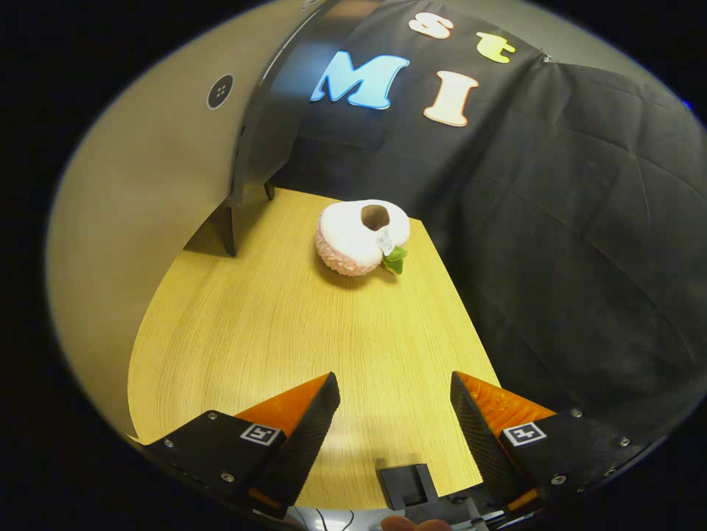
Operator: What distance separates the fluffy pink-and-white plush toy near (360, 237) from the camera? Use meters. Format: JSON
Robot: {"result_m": 0.34}
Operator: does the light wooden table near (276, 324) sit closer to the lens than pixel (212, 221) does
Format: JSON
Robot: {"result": true}
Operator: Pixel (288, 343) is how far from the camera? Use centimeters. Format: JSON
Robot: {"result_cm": 26}
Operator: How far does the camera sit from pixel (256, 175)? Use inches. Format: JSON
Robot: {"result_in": 13}
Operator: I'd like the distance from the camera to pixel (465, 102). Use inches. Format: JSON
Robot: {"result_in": 24}
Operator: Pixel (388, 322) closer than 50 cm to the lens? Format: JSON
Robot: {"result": true}
